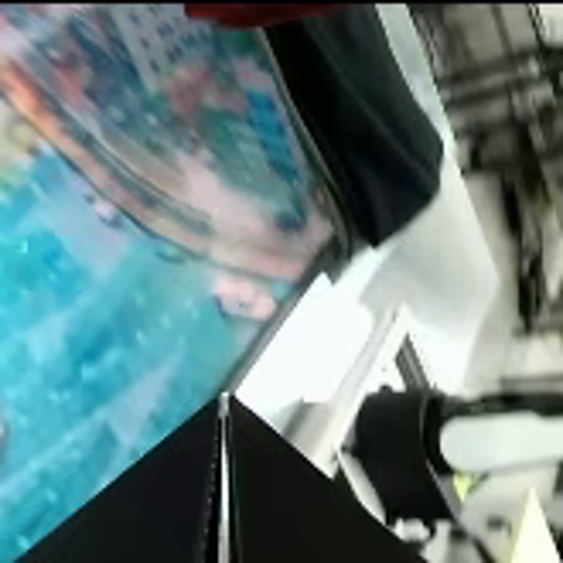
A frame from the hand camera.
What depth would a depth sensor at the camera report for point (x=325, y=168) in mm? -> 863
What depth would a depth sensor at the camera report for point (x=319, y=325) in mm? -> 849
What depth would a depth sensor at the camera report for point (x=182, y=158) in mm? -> 700
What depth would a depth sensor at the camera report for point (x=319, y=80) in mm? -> 833
